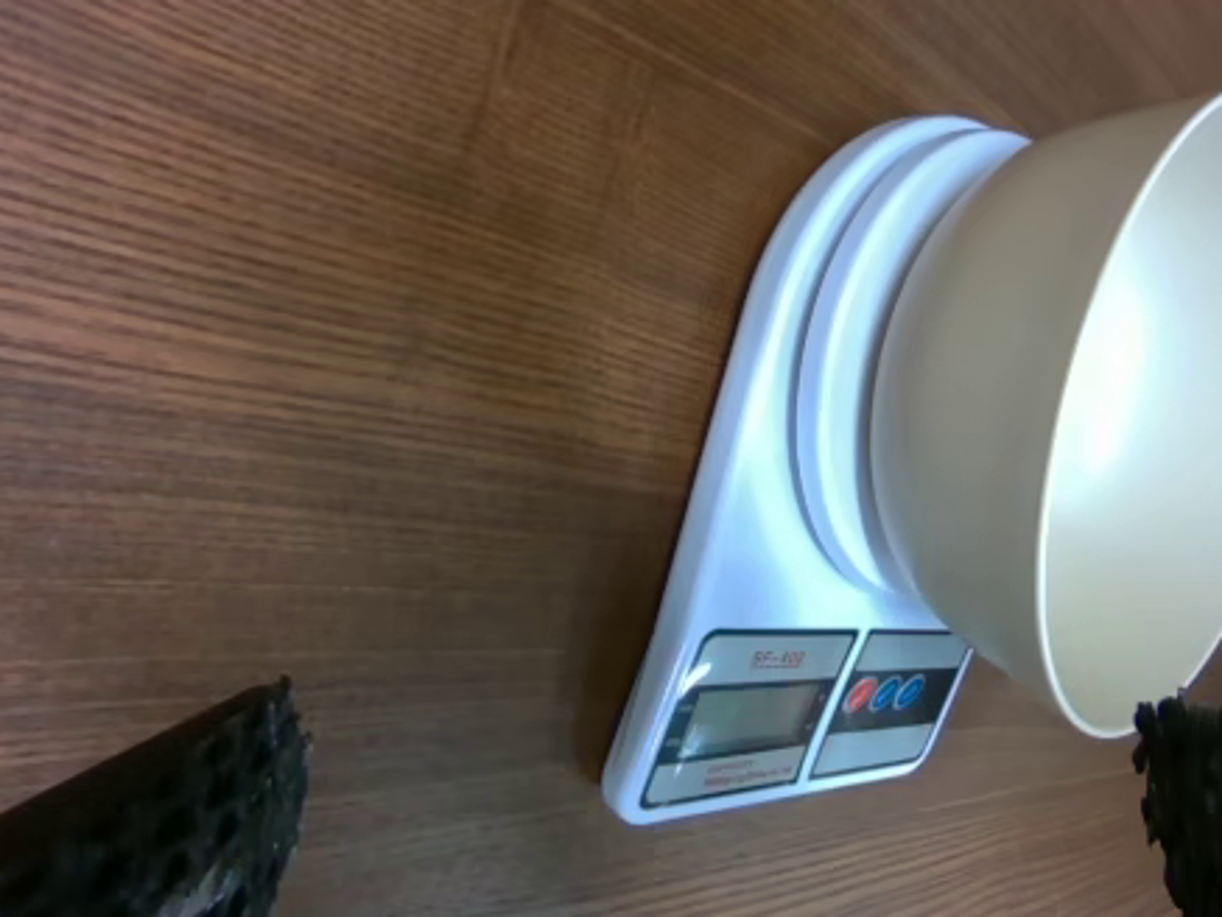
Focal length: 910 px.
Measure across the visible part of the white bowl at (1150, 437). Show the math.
True size ≈ 12.8 cm
Edge pixels: (1000, 665), (1188, 102)
Size in the image = √((1188 - 1000)² + (665 - 102)²) = 594 px
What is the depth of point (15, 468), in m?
0.151
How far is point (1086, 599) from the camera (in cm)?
28.6
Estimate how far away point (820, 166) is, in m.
0.246
